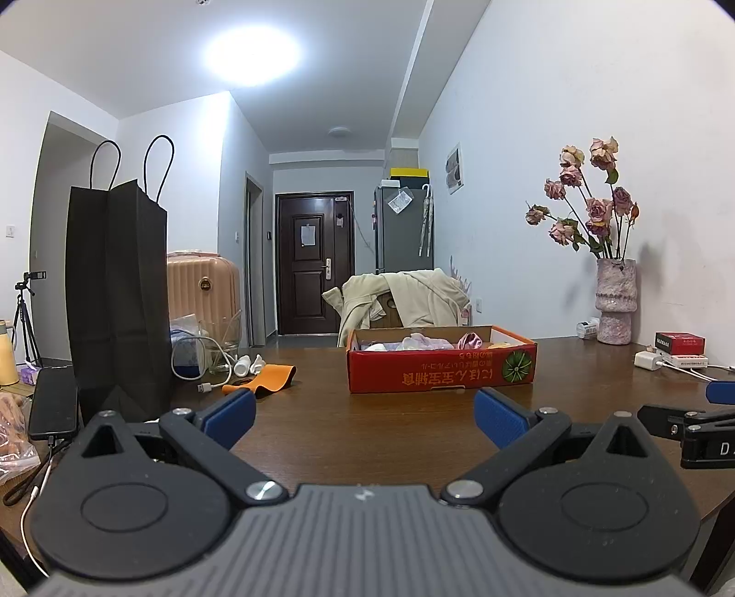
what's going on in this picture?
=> a dark gripper reaches over a brown wooden table holding a red box, a black bag and a vase of flowers, with a dark door at the back of the room.
Depth of the spot at 155,264 from the viewer (feet)? Tell me briefly.
=> Close to 1.5 ft.
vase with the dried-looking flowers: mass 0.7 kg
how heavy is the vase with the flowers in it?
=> 0.7 kg
Compare the depth of the spot at 631,256 and the spot at 278,161; which is closer to the camera? Tell me briefly.
=> The spot at 631,256 is closer to the camera.
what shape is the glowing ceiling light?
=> round
Let me know the depth of the spot at 277,134. In feet, please. Tell me briefly.
=> Maybe 12.6 ft.
How far away from the viewer does the tall black paper bag at 117,294 sit (feet)? Tell me briefly.
=> It's roughly 1.1 ft from the lens.
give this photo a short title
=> cluttered table in a white-walled room
